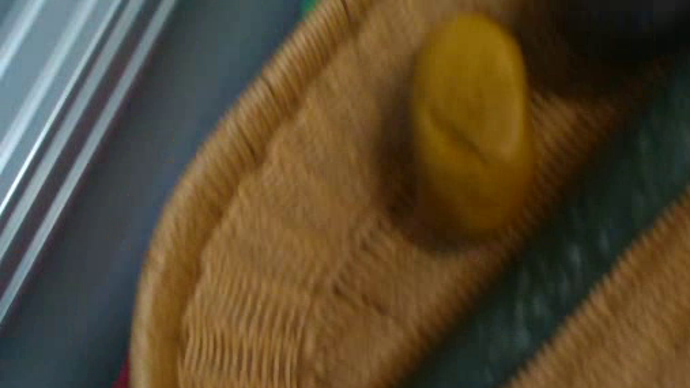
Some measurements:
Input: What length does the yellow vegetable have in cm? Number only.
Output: 9.1
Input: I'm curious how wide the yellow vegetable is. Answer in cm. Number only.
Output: 4.7
